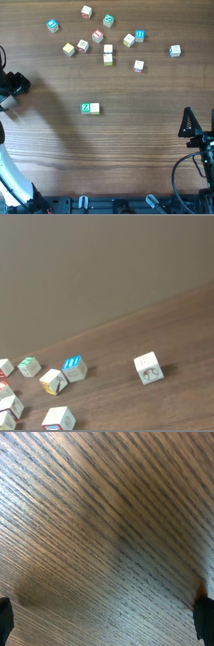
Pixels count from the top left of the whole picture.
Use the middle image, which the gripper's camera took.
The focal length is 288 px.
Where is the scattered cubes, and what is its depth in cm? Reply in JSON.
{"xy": [57, 421], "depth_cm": 36.6}
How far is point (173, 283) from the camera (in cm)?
58.8
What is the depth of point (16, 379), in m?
0.604
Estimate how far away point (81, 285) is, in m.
0.611
